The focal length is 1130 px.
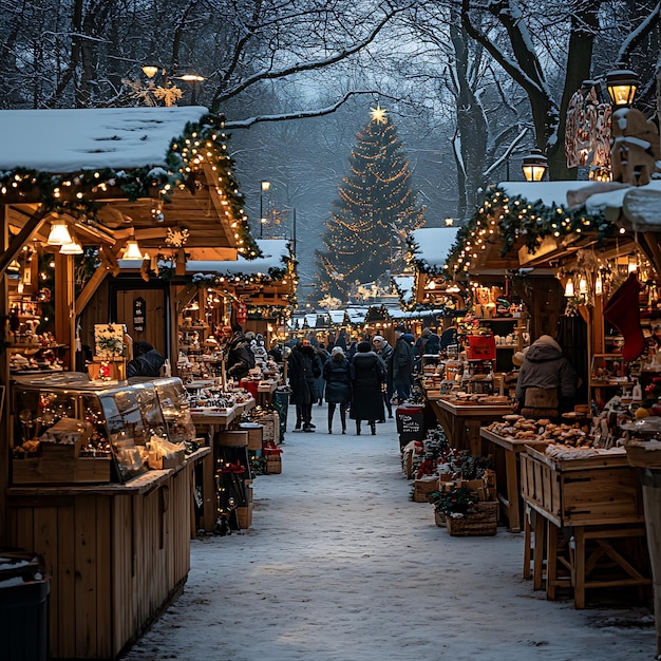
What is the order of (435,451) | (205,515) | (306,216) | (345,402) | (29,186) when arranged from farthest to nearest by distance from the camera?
(306,216) > (345,402) > (435,451) > (205,515) > (29,186)

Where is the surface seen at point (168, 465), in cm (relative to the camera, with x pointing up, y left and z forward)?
(-87, 105, 734)

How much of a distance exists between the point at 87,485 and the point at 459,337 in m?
11.8

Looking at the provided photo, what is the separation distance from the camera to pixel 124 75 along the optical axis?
2178 centimetres

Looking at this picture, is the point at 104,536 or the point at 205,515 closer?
the point at 104,536

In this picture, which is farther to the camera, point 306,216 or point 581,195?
point 306,216

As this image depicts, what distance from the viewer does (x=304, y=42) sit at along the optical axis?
67.6 feet

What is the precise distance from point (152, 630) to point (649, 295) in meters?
5.20

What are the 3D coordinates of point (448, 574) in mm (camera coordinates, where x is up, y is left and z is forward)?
(-1916, -923, 8883)

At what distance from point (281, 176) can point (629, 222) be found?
5729 cm

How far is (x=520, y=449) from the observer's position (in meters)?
9.96

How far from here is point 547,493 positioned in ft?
25.5

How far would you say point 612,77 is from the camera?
1030 cm

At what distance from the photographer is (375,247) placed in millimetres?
58969

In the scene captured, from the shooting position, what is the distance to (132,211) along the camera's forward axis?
879 centimetres

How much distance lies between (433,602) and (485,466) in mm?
3665

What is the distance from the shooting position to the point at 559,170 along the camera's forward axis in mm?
17344

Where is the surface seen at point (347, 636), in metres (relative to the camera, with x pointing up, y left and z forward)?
(-1.89, -0.11, 7.00)

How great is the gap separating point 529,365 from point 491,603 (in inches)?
160

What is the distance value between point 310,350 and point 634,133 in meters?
16.6

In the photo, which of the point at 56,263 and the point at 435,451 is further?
the point at 435,451

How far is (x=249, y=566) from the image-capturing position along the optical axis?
30.6ft

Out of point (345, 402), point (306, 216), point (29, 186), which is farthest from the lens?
point (306, 216)
